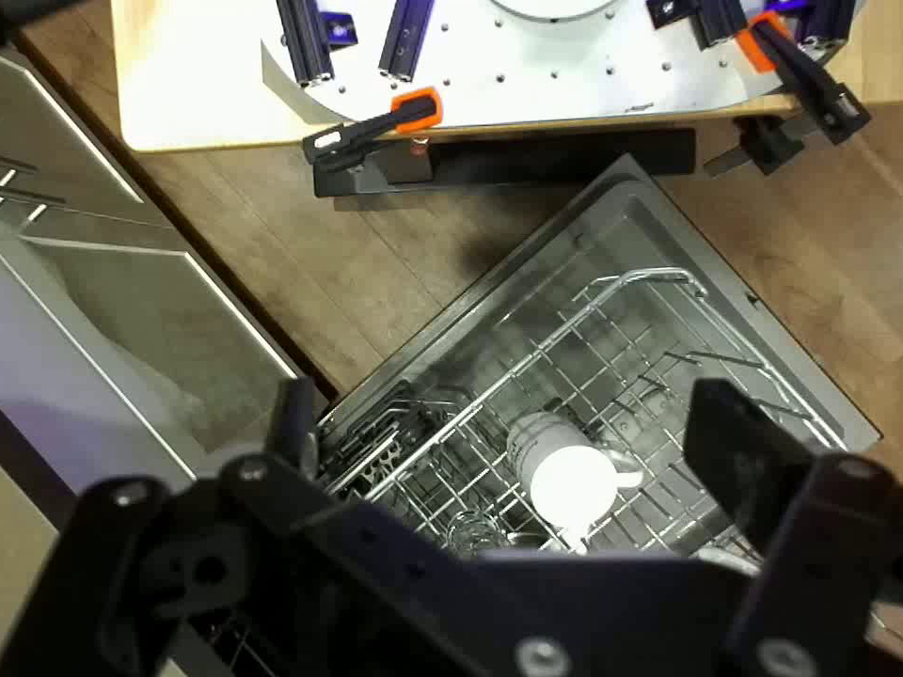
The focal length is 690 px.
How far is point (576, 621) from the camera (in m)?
0.085
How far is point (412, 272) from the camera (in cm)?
145.0
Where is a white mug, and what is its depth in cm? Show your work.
Position in the image: (573, 484)
Opposite edges: (533, 507), (589, 441)
Size in the image = √((589 − 533)² + (507 − 441)²) = 87 px
Physical size ≈ 8.2 cm
Depth = focal length × physical size / size in the image = 690 × 8.2 / 87 = 65.0 cm
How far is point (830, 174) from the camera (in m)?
1.237
